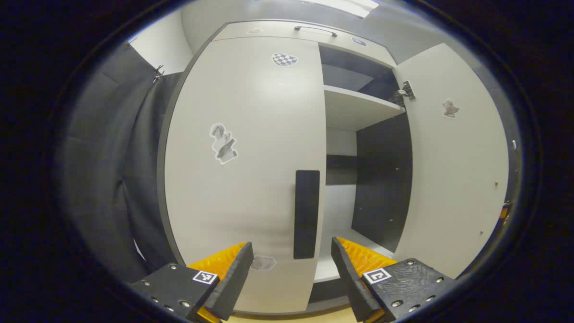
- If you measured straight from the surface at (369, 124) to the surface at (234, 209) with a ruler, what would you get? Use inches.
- Around 18.2 inches.
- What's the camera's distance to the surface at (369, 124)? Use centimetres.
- That's 43.0 centimetres.
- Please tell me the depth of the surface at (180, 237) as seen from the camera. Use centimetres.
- It's 18.7 centimetres away.
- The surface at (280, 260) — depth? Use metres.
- Approximately 0.212 metres.
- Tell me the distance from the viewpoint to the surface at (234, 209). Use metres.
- Approximately 0.208 metres.
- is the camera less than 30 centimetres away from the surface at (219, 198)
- yep
